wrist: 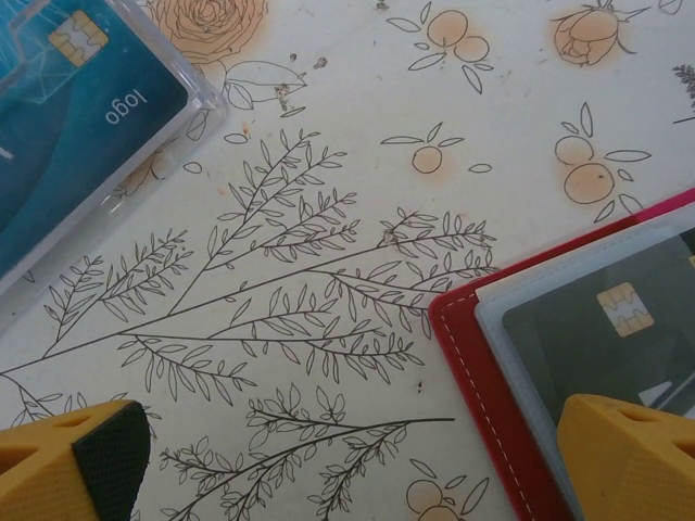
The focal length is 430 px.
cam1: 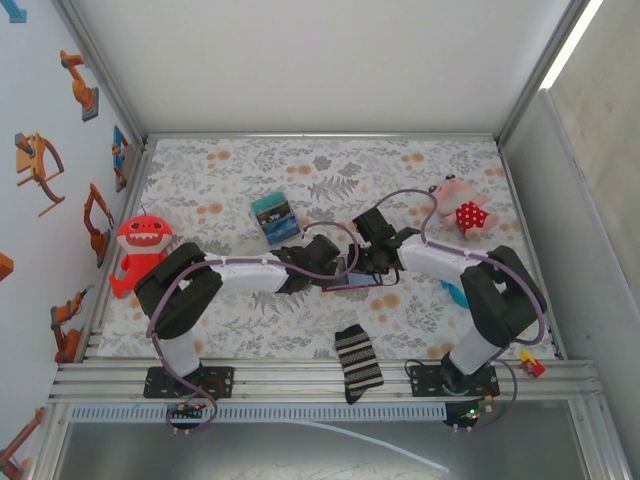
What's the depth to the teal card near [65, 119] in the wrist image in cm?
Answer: The distance between the lens and the teal card near [65, 119] in the wrist image is 11.1 centimeters.
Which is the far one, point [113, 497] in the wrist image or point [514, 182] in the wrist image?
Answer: Between point [113, 497] in the wrist image and point [514, 182] in the wrist image, the object deeper in the scene is point [514, 182] in the wrist image.
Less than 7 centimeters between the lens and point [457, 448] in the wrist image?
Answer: No
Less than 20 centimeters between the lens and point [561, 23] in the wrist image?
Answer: Yes
